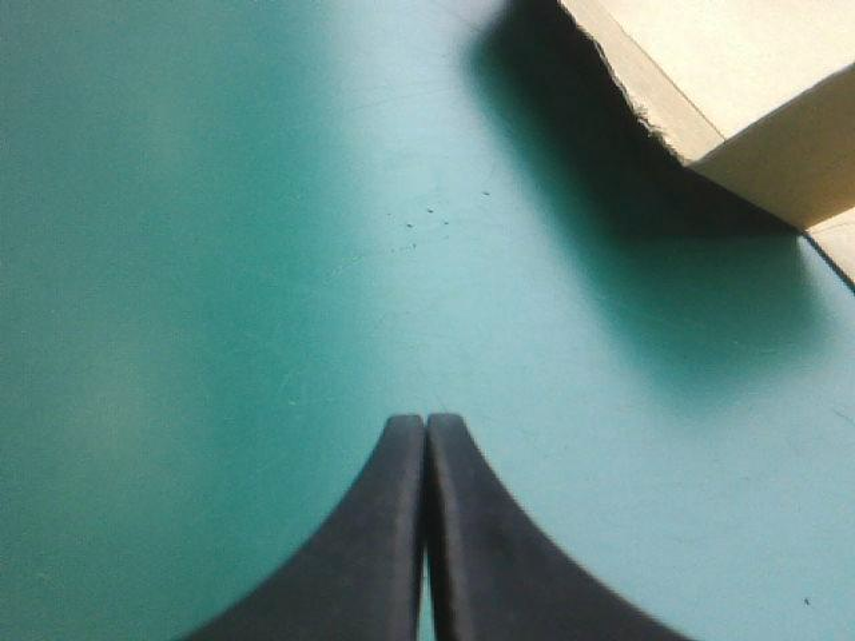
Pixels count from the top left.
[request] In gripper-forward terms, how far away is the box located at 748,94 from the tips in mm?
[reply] 250 mm
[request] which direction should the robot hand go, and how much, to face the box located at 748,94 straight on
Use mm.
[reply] 167 mm right / 44 mm up
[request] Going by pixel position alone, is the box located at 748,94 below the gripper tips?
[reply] no
